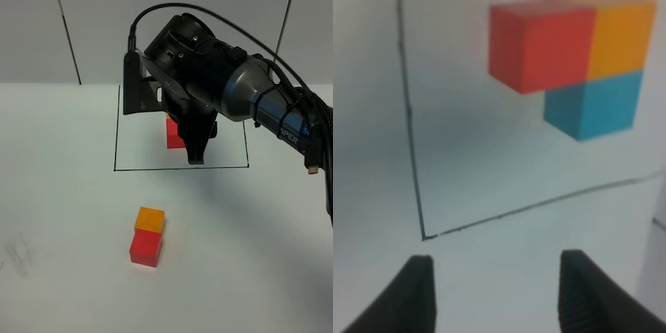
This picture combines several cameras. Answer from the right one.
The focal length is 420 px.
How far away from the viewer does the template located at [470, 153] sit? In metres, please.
0.25 m.
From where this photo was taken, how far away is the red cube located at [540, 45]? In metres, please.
0.21 m.
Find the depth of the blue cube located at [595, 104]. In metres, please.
0.25 m.
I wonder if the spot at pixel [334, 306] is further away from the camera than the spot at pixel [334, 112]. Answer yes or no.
Yes.
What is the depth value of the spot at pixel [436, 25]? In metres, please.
0.21 m.
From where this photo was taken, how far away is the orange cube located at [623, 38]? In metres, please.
0.23 m.
